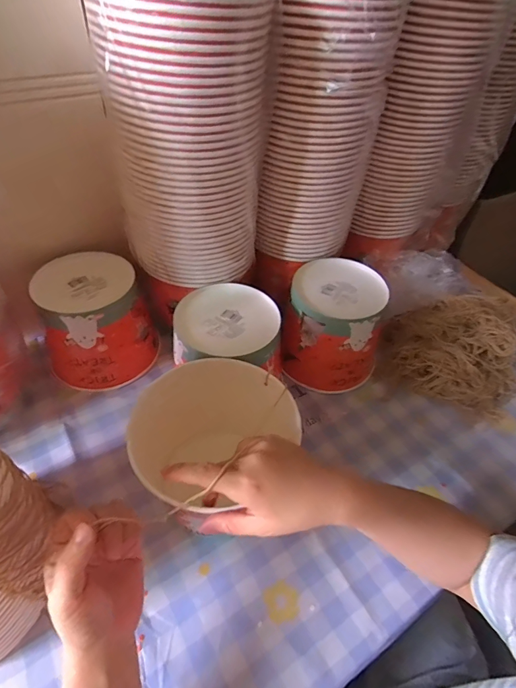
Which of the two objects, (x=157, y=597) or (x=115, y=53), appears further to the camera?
(x=157, y=597)

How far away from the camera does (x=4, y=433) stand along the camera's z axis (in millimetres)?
486

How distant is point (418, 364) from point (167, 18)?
0.506 m

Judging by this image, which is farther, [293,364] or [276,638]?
[293,364]

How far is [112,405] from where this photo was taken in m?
0.534

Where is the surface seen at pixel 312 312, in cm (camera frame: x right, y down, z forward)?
(7.1, -4.1, 50.1)

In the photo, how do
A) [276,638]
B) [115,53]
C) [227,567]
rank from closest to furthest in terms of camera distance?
[115,53] < [276,638] < [227,567]

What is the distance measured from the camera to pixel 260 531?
0.300 m

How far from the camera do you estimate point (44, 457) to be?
18.72 inches

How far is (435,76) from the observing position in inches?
19.40

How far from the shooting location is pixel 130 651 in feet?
0.974

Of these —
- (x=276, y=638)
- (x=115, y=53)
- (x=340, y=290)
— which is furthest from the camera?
(x=340, y=290)

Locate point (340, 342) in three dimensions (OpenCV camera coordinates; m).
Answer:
(0.109, -0.002, 0.508)

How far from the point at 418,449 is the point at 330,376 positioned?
15.2 centimetres

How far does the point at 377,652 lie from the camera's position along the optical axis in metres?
0.365

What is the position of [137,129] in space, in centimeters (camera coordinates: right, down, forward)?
(-11.6, -20.6, 36.9)

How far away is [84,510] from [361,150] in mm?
535

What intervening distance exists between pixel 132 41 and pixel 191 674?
55.2 centimetres

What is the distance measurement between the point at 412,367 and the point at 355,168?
0.295m

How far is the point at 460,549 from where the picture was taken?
0.354m

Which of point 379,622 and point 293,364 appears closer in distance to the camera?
point 379,622

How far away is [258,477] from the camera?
0.290 metres

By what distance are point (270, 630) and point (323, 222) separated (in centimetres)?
47.9
